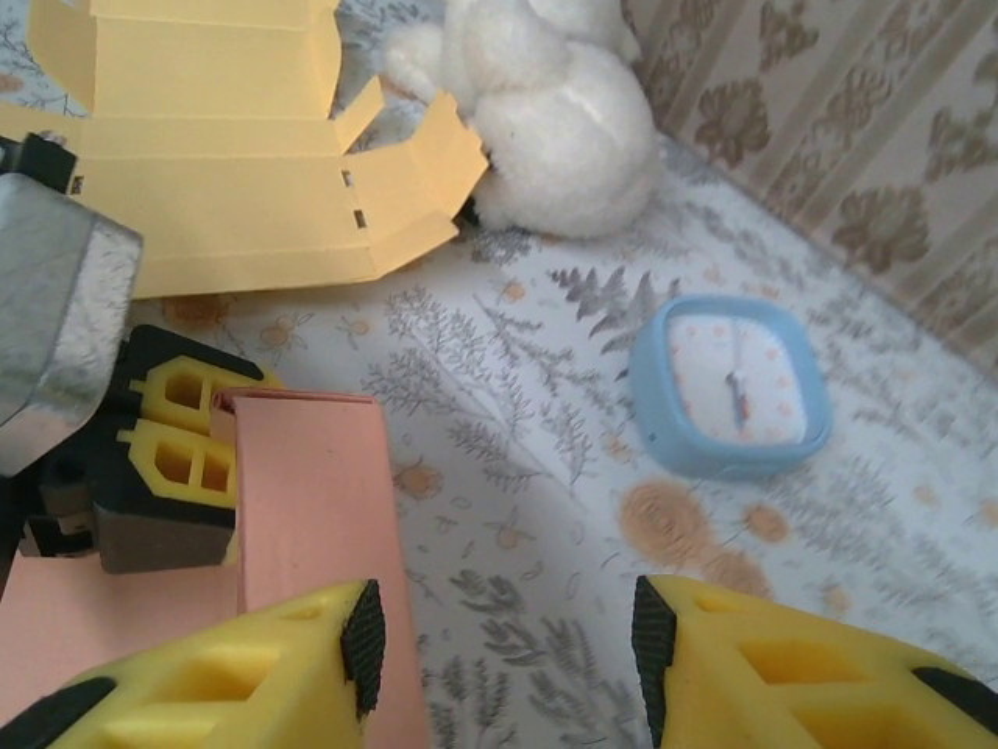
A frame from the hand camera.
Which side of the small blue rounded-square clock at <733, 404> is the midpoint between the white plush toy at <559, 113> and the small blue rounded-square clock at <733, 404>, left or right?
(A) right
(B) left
(B)
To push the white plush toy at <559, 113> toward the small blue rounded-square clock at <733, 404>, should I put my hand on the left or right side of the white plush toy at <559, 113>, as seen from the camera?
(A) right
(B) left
(B)
